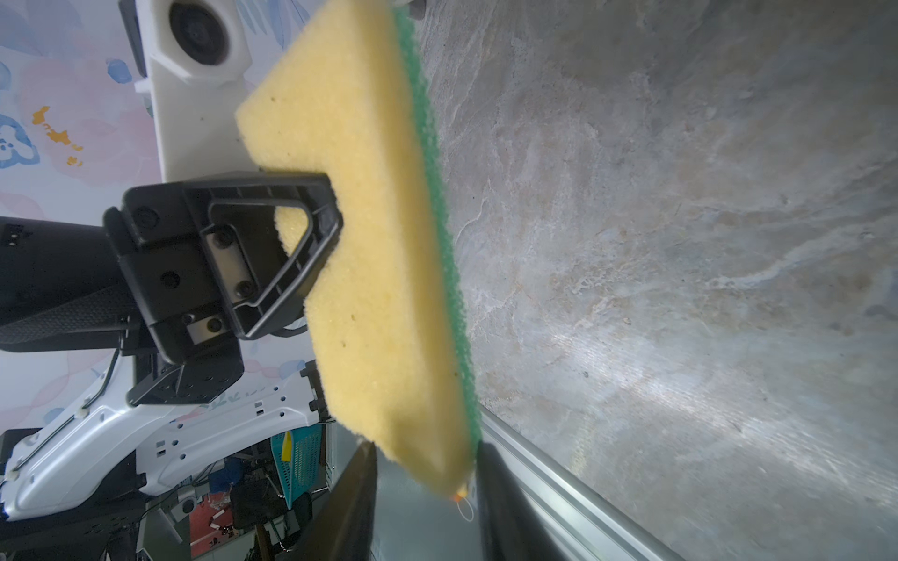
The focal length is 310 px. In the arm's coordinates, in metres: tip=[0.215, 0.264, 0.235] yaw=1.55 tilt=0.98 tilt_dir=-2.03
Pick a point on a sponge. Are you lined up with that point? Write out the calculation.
Sponge: at (335, 115)
Going straight down, the gripper lands at: (431, 455)
Error right in the picture: about -0.011 m
Error up in the picture: about 0.091 m
Picture right, in the arm's axes = (cos(yaw), sin(yaw)) = (cos(1.55), sin(1.55)) = (0.021, 1.000)
Picture up, in the arm's axes = (-sin(yaw), cos(yaw)) = (-1.000, 0.021)
Move = error right * picture right + error up * picture up = -0.011 * (0.021, 1.000) + 0.091 * (-1.000, 0.021) = (-0.091, -0.009) m
Goal = tip + move = (0.215, 0.264) + (-0.091, -0.009) = (0.124, 0.255) m
Distance to move = sqrt((-0.091)^2 + (-0.009)^2) = 0.091 m
Lined up (within 0.02 m)? 0.091 >= 0.02, so no
